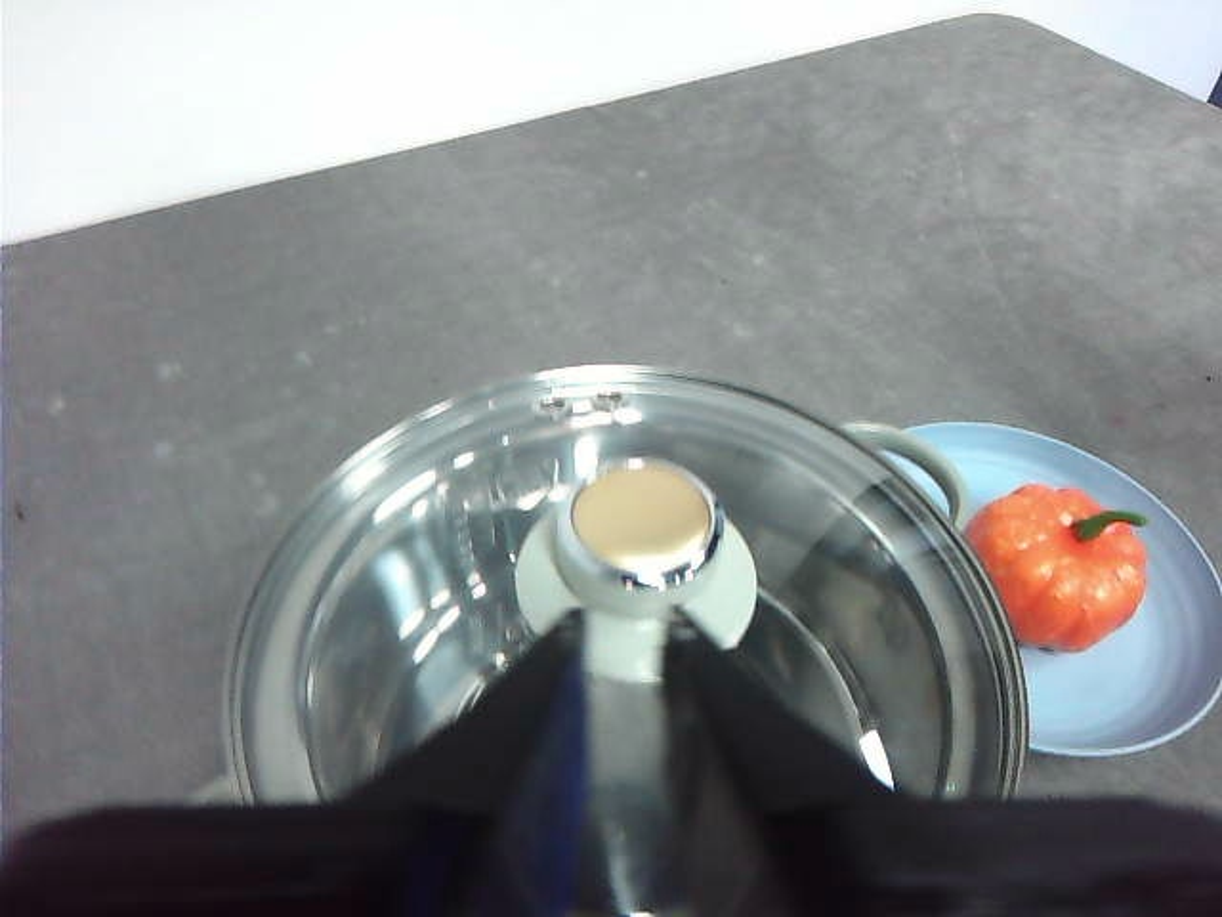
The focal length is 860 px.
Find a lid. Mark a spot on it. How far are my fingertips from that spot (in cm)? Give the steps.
Where the fingertips would meet: pixel (624, 634), depth ~ 13.3 cm
Lid: pixel (621, 491), depth ~ 24.3 cm
Forward = object depth - fingertip depth = 24.3 - 13.3 = 11.0 cm
Right of the fingertips ~ -0.1 cm
Down from the fingertips ~ -1.8 cm
Total distance = sqrt(forward**2 + right**2 + down**2) = sqrt(11.0**2 + (-0.1)**2 + (-1.8)**2) = 11.1 cm
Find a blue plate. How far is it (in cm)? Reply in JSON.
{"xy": [1138, 688], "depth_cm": 41.6}
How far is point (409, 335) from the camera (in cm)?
58.6
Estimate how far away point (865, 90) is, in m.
0.869
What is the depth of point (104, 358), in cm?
56.2
